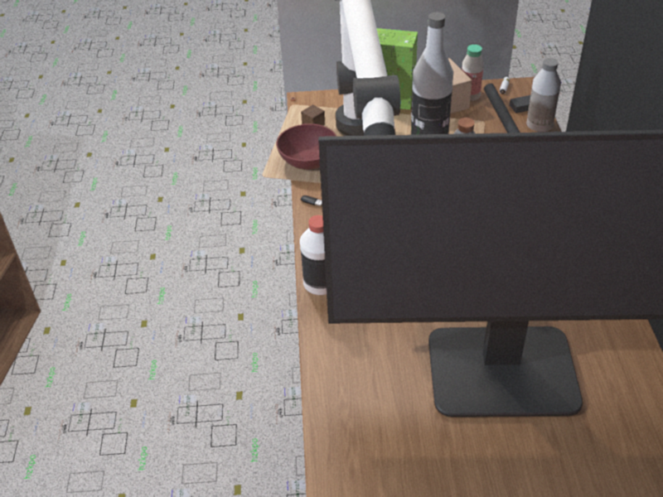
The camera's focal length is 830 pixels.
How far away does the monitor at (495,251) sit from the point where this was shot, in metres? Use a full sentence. From the viewpoint of this photo, the monitor at (495,251) is 1.10 meters away.
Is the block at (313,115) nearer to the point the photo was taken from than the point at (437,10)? Yes
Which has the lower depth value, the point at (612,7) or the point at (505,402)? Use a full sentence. Of the point at (612,7) and the point at (505,402), the shallower in depth is the point at (505,402).
